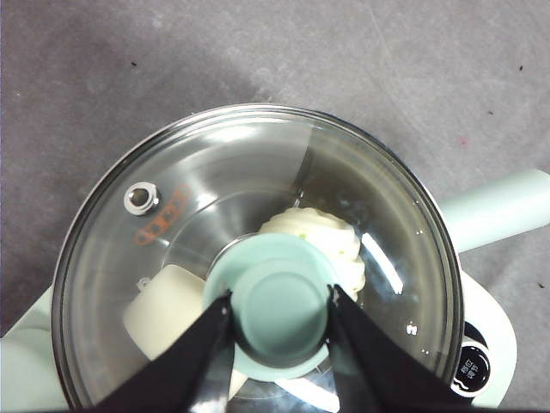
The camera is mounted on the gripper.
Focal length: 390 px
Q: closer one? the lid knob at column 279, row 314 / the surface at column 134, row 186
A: the lid knob at column 279, row 314
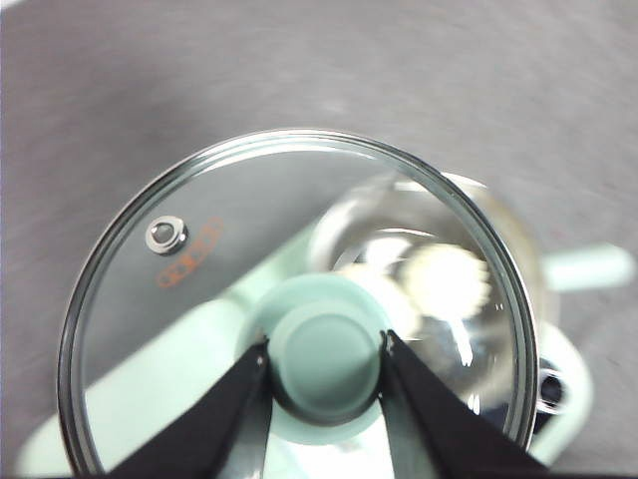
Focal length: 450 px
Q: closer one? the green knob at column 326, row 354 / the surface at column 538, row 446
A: the green knob at column 326, row 354
